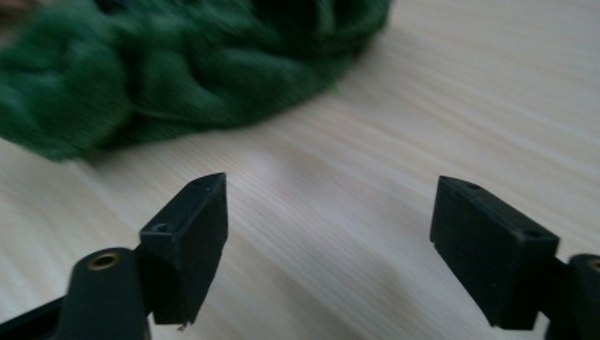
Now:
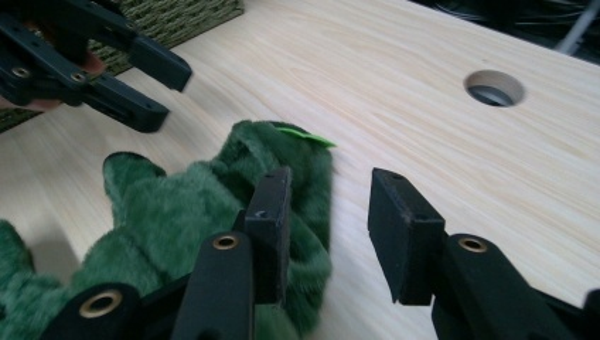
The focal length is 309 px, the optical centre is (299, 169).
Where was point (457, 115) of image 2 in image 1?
out of view
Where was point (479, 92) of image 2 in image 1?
out of view
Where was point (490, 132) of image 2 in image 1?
out of view
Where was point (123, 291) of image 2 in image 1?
on the gripper
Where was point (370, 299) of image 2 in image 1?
[417, 51]
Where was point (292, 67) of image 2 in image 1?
out of view
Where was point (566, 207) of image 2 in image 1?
out of view
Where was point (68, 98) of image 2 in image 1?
moved
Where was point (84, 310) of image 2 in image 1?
on the gripper
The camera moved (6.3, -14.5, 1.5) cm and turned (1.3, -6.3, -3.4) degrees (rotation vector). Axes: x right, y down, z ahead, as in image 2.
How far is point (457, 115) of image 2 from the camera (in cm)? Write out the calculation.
Match in image 1: out of view, so can't triangulate
Estimated depth ≈ 25.6 cm
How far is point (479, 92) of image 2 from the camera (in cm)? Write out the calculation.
Match in image 1: out of view, so can't triangulate
Estimated depth ≈ 27.7 cm
